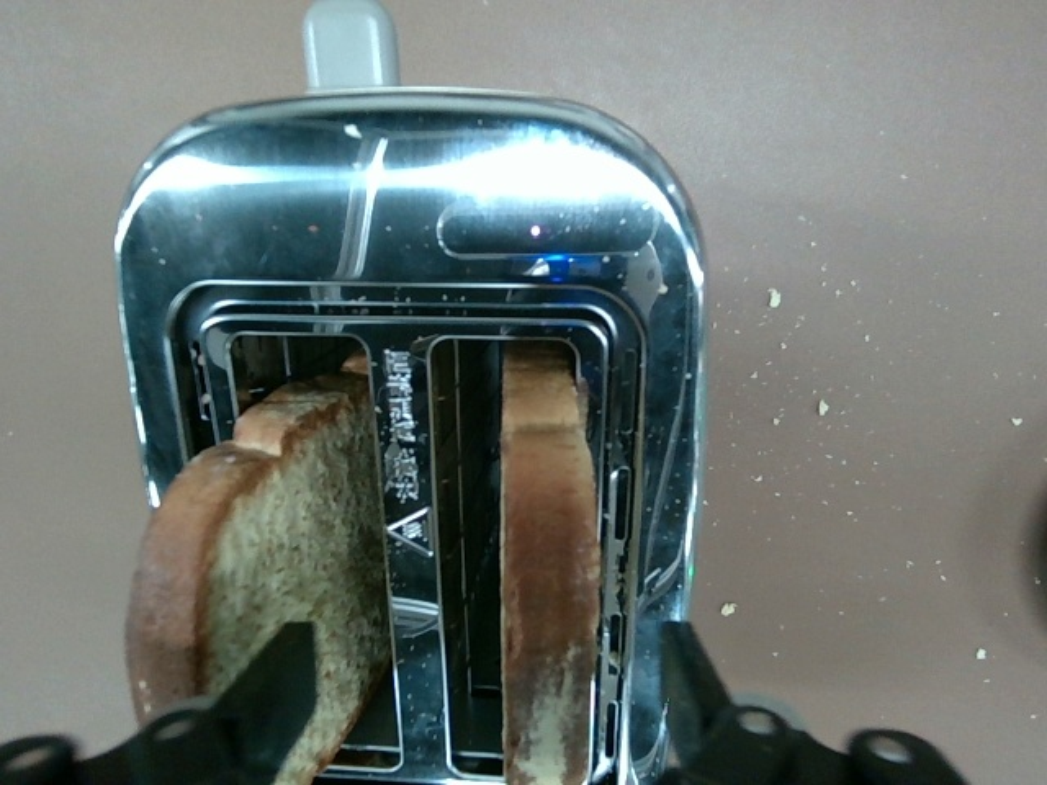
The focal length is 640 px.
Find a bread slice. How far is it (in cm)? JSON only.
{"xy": [550, 540], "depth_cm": 11.5}
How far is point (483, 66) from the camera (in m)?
0.298
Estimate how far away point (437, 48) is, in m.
0.298
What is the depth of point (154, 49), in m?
0.308
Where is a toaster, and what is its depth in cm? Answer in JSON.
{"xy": [404, 229], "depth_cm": 14.3}
